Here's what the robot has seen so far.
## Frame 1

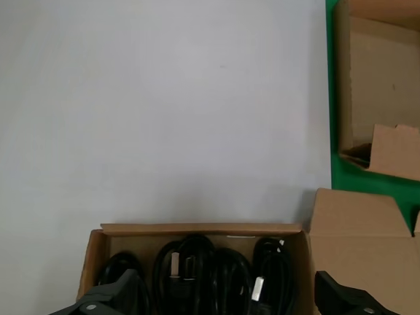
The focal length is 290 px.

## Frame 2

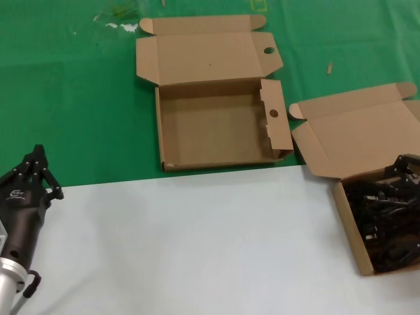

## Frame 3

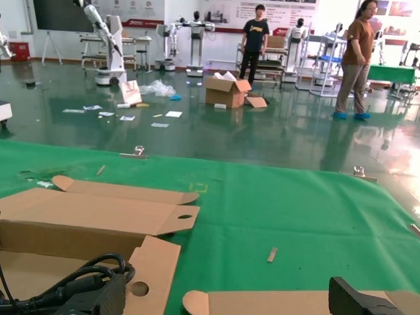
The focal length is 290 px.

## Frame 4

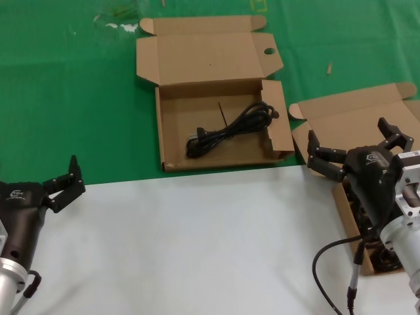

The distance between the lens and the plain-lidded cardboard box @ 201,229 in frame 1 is 24.2 cm.
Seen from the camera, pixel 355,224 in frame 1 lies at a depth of 29.5 cm.
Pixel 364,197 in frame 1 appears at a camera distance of 31.3 cm.
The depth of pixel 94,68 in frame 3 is 573.4 cm.
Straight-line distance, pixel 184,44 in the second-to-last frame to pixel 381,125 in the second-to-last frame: 396.8 cm.
